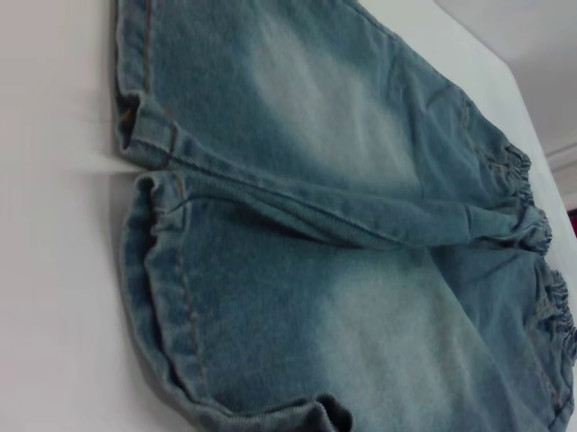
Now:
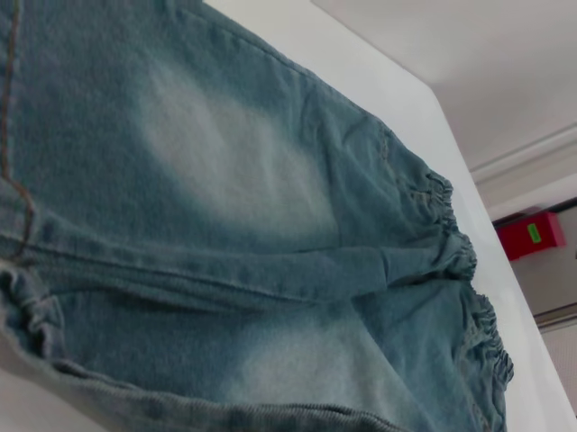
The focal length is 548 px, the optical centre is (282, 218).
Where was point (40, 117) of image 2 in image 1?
[173, 52]
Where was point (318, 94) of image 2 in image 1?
[405, 57]
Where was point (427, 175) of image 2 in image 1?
[506, 147]
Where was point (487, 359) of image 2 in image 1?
[557, 333]
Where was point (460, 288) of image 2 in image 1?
[534, 260]
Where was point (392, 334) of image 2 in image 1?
[469, 290]
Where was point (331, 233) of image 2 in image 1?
[414, 190]
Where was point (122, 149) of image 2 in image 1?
[237, 89]
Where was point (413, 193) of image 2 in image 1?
[491, 164]
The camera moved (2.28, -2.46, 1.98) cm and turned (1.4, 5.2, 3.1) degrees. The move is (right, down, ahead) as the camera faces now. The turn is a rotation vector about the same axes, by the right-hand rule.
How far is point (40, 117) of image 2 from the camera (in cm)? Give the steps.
Match in image 1: (173, 52)
Lens distortion: small
Without the rotation = (173, 52) rotated by (-1.4, -5.2, -3.1) degrees = (112, 70)
Shift in x = 112 − 40 = 72 px
Pixels from centre = 112 − 282 = -170 px
Depth = (focal length × move right − pixels from centre × move ahead) / shift = (548 × 2.28 − (-170) × 1.98) / 72 = (1249.44 − (-336.6)) / 72 = 1586.04 / 72 = 22.0 cm
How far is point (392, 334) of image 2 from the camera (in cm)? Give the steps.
Match in image 1: (469, 290)
Lens distortion: small
Without the rotation = (469, 290) rotated by (-1.4, -5.2, -3.1) degrees = (419, 293)
Shift in y = 293 − 334 = -41 px
Pixels from centre = 293 − 218 = 75 px
Depth = (focal length × move down − pixels from centre × move ahead) / shift = (548 × (-2.46) − 75 × 1.98) / (-41) = (-1348.08 − 148.5) / (-41) = -1496.58 / (-41) = 36.5 cm
